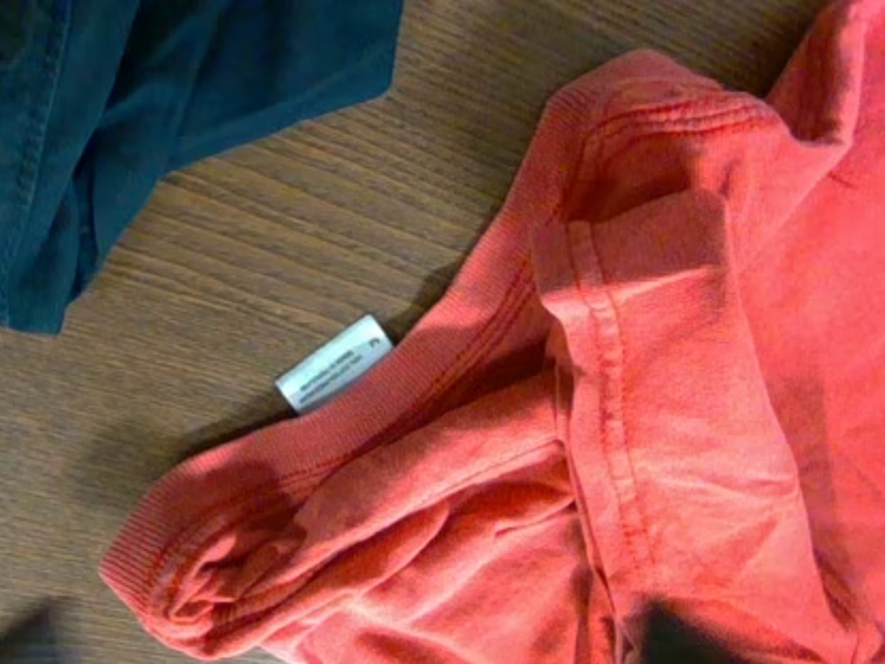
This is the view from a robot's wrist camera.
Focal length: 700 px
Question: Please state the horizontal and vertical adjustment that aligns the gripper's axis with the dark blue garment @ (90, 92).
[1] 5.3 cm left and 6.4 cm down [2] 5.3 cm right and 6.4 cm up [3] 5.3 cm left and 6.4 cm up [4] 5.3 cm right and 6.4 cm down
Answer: [3]

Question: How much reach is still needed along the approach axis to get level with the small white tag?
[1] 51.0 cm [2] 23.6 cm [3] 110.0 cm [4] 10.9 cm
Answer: [4]

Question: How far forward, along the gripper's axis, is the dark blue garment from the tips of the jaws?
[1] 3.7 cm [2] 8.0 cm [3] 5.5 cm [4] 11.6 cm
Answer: [2]

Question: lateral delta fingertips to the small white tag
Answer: 0.5 cm left

